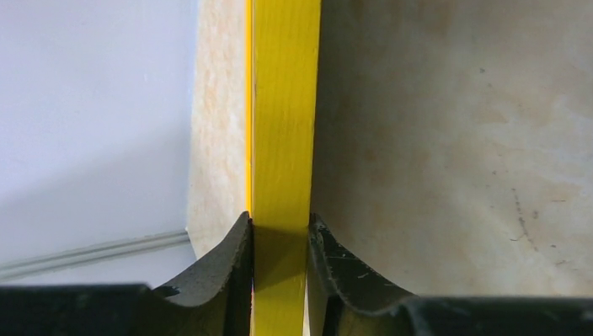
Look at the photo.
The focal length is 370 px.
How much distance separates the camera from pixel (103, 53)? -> Estimated at 63.2 cm.
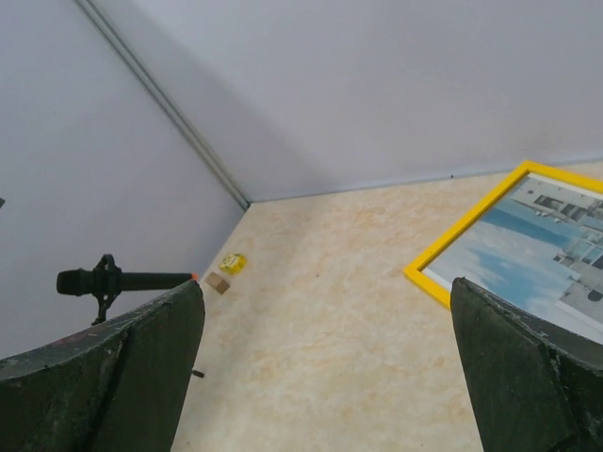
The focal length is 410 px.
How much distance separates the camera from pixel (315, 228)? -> Estimated at 99.5 cm.
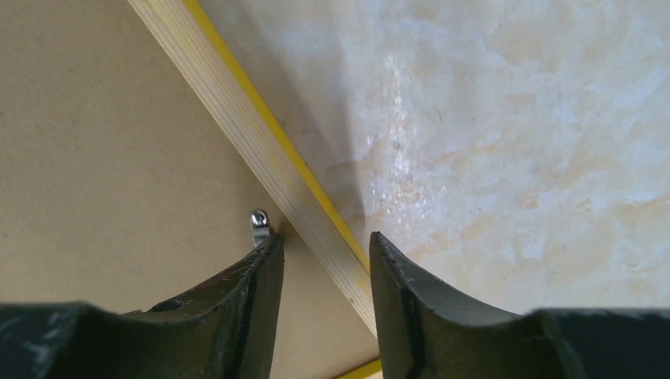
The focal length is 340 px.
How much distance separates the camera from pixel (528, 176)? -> Estimated at 15.9 cm.
